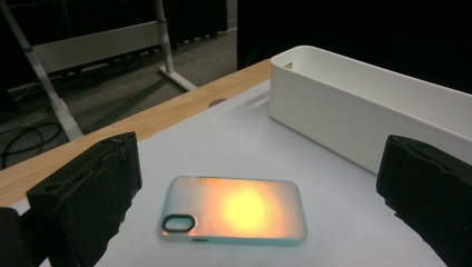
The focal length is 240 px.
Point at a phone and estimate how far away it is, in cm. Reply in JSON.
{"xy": [233, 210], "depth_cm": 25.0}
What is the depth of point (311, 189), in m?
0.284
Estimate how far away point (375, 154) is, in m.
0.283
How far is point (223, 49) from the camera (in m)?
2.268
